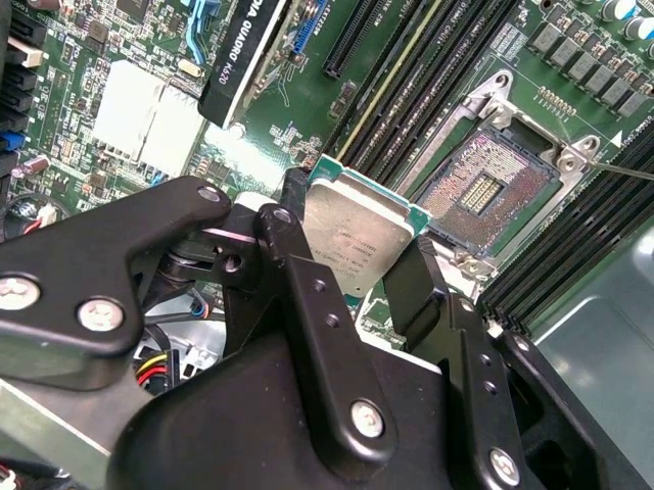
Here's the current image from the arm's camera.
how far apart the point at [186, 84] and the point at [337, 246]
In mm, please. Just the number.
105
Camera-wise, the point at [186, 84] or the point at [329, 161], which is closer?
point at [329, 161]
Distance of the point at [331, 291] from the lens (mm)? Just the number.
89
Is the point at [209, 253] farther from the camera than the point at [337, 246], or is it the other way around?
point at [337, 246]
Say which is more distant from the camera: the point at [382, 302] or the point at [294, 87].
point at [382, 302]
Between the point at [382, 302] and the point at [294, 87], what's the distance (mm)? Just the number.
133
